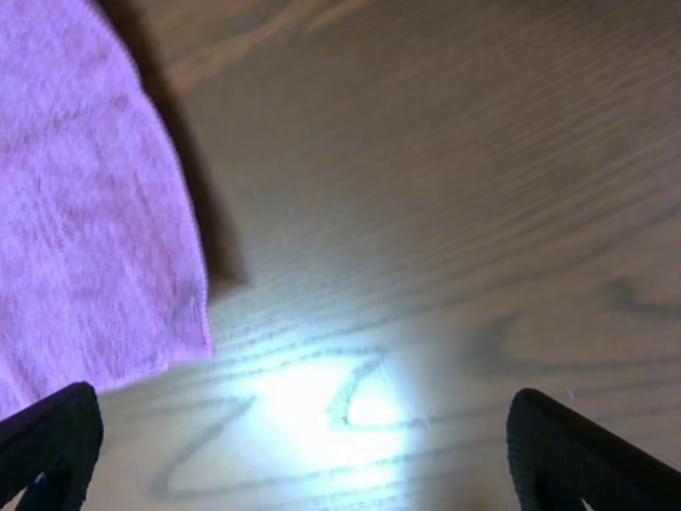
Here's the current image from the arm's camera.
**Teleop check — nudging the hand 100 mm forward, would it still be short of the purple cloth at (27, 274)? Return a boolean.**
true

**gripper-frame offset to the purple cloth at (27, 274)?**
left by 175 mm, down by 62 mm, forward by 187 mm

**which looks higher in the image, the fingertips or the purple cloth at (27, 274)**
the purple cloth at (27, 274)

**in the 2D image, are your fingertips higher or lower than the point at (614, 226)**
lower

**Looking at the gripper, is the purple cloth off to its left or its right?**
left

